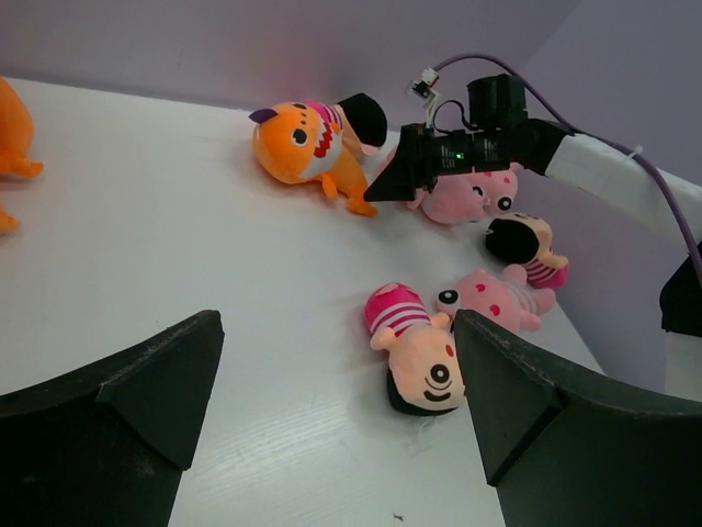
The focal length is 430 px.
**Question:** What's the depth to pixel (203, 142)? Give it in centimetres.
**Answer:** 61.9 centimetres.

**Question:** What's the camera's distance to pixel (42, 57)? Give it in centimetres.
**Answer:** 53.5 centimetres.

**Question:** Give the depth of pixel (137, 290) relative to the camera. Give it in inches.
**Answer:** 17.7 inches.

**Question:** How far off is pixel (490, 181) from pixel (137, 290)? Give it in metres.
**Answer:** 0.664 metres.

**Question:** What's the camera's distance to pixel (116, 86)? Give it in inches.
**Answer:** 23.6 inches.

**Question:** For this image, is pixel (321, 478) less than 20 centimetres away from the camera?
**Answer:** Nope.

